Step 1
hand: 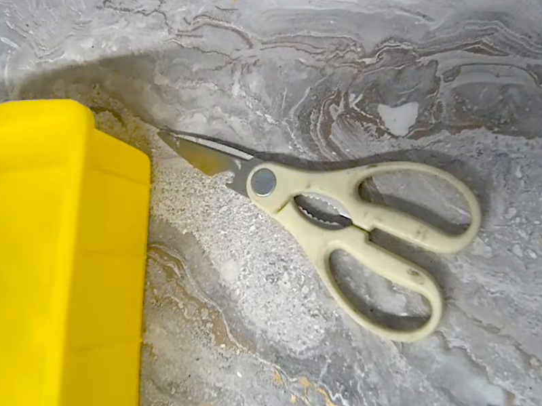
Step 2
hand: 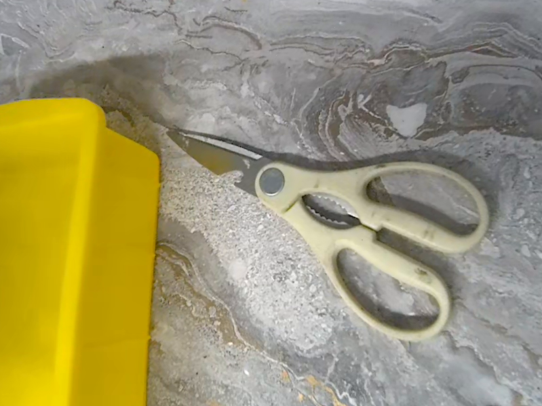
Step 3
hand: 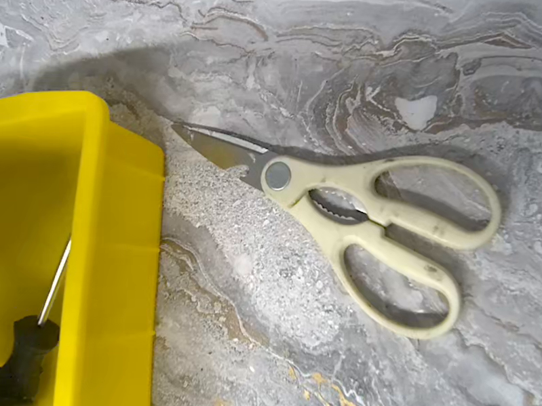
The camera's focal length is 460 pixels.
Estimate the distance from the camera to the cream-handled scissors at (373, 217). 9.4 inches
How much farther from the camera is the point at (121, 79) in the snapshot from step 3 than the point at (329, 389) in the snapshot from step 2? 3.1 inches
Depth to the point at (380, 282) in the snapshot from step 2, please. 9.6 inches
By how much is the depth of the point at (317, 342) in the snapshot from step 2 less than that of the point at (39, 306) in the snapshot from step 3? 2.6 inches
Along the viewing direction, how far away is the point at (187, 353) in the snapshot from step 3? 10.8 inches
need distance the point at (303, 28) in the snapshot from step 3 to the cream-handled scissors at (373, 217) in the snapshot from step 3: 4.7 inches
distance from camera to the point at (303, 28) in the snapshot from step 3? 10.9 inches
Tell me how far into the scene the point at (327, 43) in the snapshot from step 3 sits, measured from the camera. 10.7 inches
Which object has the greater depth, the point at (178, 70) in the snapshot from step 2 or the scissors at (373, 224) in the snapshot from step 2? the point at (178, 70) in the snapshot from step 2
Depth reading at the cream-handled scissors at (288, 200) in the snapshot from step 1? 10.1 inches
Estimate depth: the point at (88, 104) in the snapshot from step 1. 13.0 inches
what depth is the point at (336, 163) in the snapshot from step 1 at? 10.2 inches
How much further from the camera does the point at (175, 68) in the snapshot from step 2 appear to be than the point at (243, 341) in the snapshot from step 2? 1.9 inches
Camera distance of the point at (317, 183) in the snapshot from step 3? 9.8 inches
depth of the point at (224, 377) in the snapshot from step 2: 10.5 inches
